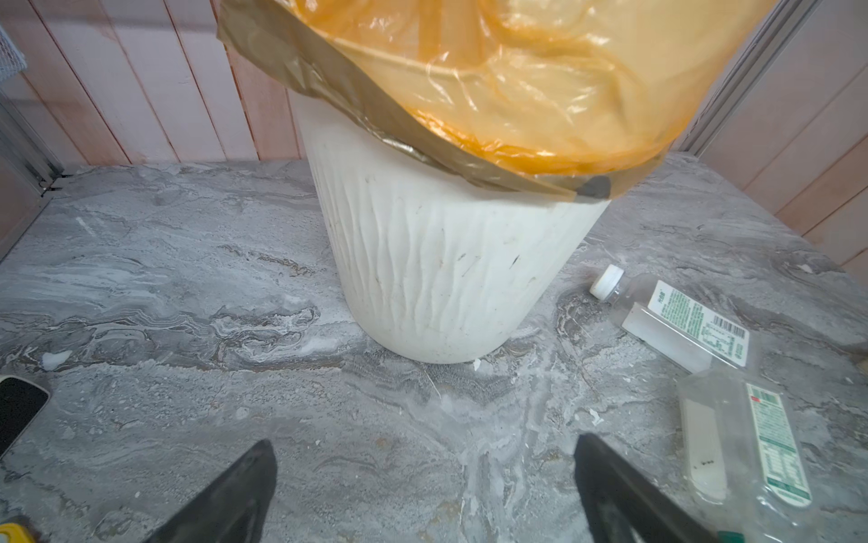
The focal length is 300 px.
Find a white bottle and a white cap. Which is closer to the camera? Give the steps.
White bottle: at (697, 338), depth ~ 30.7 cm
White cap: at (604, 285), depth ~ 35.0 cm
Comparison: 30.7 < 35.0
Closer to the camera: white bottle
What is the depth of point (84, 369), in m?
0.269
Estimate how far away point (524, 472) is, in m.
0.254
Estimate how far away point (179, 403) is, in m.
0.261
